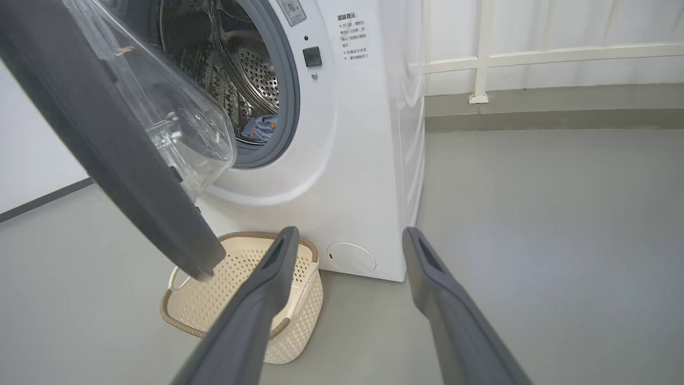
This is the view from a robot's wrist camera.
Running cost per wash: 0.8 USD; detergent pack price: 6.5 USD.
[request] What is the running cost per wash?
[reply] The running cost per wash is 0.8 USD.
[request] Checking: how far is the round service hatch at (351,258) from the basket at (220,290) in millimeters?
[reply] 317
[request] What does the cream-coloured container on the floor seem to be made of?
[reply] Plastic
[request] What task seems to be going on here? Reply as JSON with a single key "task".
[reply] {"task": "unloading laundry from a washing machine"}
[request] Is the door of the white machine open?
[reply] Yes, the machine's door is open.
